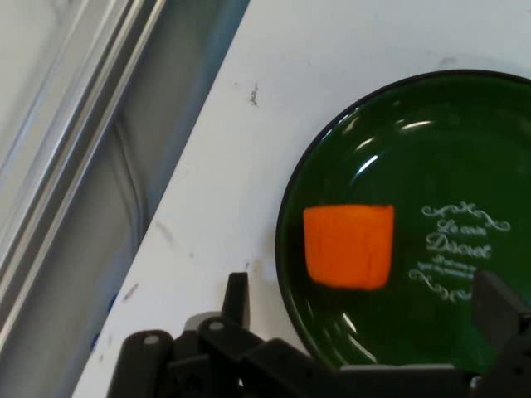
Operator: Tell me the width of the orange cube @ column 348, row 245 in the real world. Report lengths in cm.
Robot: Somewhere near 5.4 cm.
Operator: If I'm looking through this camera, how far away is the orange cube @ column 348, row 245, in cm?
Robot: Its depth is about 30.2 cm.
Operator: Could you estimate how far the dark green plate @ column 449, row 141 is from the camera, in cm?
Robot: Close to 34.8 cm.
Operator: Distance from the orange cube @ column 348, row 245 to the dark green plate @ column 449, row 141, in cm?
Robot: Somewhere around 11.3 cm.
